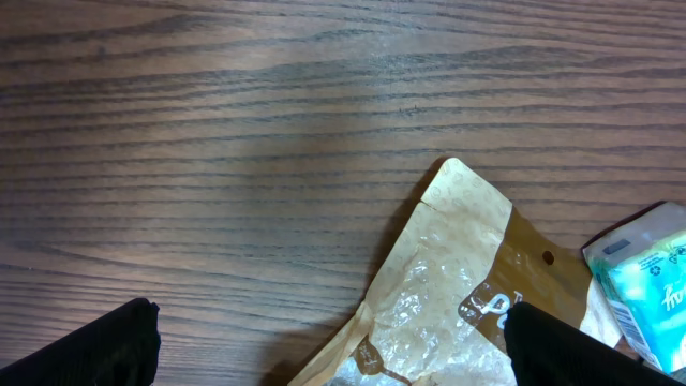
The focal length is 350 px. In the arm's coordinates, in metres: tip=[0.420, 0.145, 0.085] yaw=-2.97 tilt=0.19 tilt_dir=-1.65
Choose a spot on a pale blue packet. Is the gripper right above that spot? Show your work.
Pale blue packet: pixel (635, 256)
Where the gripper would land: (332, 216)
Gap right in the picture ≈ 0.144 m
Gap up in the picture ≈ -0.014 m
Picture right, in the arm's axes = (cos(yaw), sin(yaw)) = (cos(-2.97), sin(-2.97)) = (-0.985, -0.171)
Picture up, in the arm's axes = (-sin(yaw), cos(yaw)) = (0.171, -0.985)
Move = gap right × picture right + gap up × picture up = 0.144 × (-0.985, -0.171) + (-0.014) × (0.171, -0.985) = (-0.144, -0.011) m
Goal = tip + move = (0.420, 0.145) + (-0.144, -0.011) = (0.276, 0.134) m
Length of the move = √((-0.144)² + (-0.011)²) = 0.144 m
Lined up (within 0.02 m)? 0.144 ≥ 0.02, so no
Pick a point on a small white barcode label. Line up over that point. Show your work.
Small white barcode label: pixel (623, 312)
Where the gripper would land: (332, 216)
Gap right in the picture ≈ 0.151 m
Gap up in the picture ≈ -0.047 m
Picture right, in the arm's axes = (cos(yaw), sin(yaw)) = (cos(-2.97), sin(-2.97)) = (-0.985, -0.171)
Picture up, in the arm's axes = (-sin(yaw), cos(yaw)) = (0.171, -0.985)
Move = gap right × picture right + gap up × picture up = 0.151 × (-0.985, -0.171) + (-0.047) × (0.171, -0.985) = (-0.157, 0.020) m
Goal = tip + move = (0.420, 0.145) + (-0.157, 0.020) = (0.263, 0.165) m
Length of the move = √((-0.157)² + 0.020²) = 0.158 m
Lined up before the move (within 0.02 m)? 0.158 ≥ 0.02, so no
